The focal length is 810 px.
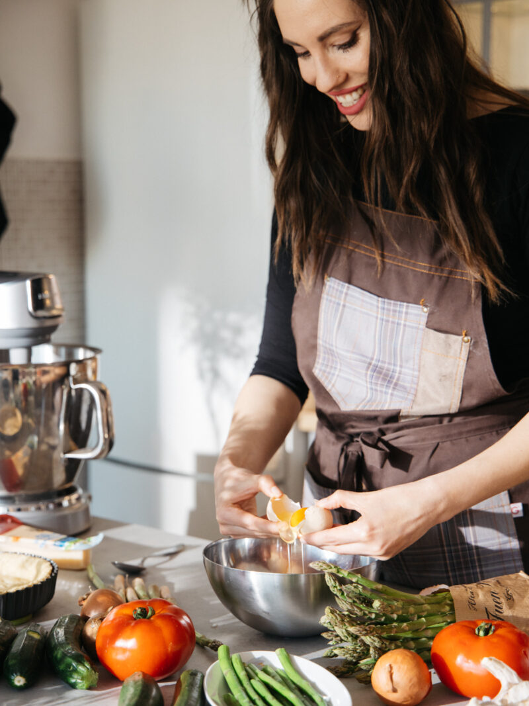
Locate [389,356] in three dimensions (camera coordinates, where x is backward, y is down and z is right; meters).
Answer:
(-1.24, 0.01, 0.19)

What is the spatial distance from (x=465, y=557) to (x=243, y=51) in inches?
61.4

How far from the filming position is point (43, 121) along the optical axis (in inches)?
104

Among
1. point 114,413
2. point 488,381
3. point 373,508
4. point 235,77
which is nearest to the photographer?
point 373,508

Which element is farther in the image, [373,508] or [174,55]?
[174,55]

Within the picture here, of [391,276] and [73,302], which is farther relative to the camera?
[73,302]

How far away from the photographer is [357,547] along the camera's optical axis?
96cm

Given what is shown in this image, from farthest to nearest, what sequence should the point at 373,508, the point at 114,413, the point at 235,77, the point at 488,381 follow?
the point at 114,413
the point at 235,77
the point at 488,381
the point at 373,508

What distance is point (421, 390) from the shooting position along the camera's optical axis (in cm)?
121

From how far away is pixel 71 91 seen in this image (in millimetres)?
2703

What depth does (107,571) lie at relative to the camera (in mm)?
1232

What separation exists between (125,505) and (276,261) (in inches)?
59.8

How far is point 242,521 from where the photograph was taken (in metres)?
1.08

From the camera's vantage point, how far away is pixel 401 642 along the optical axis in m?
0.88

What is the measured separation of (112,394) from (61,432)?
1.34 m

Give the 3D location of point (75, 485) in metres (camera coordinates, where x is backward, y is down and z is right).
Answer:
(-1.44, 0.24, -0.34)

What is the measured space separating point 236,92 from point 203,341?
0.72 m

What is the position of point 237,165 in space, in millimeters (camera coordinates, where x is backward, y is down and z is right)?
(-2297, -531, -78)

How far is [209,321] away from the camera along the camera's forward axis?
2.42m

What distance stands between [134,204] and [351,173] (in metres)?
1.33

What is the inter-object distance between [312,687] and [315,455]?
0.60 m

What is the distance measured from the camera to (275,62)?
1.28 metres

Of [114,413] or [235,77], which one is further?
[114,413]
